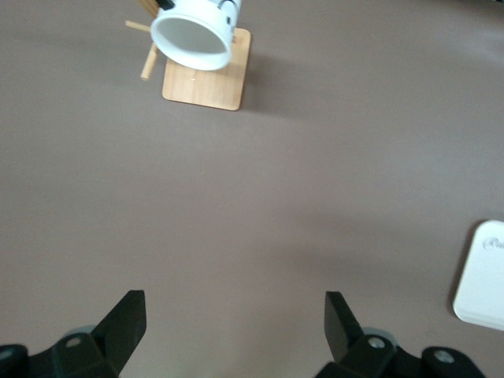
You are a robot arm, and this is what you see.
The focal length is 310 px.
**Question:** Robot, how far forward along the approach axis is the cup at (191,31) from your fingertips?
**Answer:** It's 218 mm.

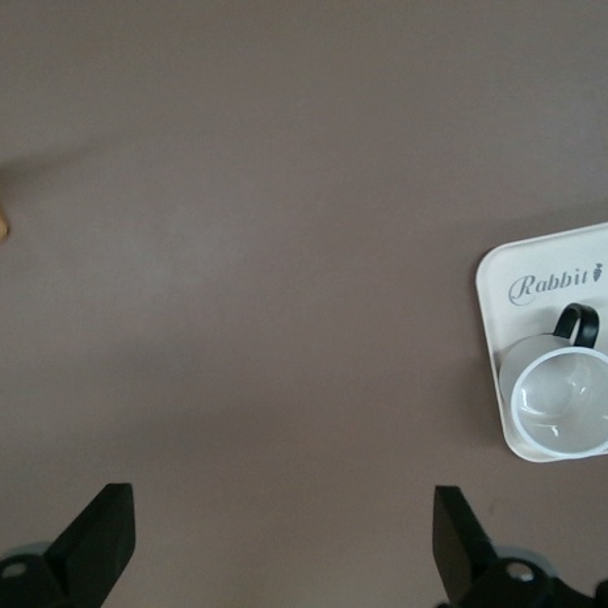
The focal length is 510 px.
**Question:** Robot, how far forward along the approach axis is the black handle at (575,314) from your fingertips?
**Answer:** It's 293 mm.

